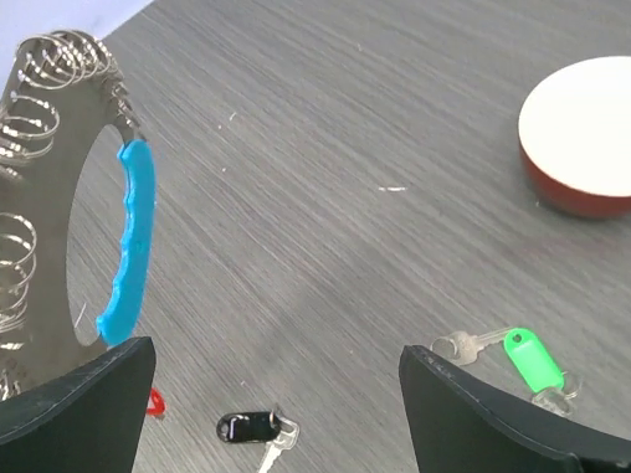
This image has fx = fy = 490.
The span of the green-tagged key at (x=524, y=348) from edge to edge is 0.9 inches.
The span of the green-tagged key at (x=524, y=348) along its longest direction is 1.7 inches.
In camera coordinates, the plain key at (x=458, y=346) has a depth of 13.4 inches.
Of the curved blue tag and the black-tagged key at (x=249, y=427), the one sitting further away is the black-tagged key.
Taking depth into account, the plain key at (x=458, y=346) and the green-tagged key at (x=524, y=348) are 1.7 inches apart.
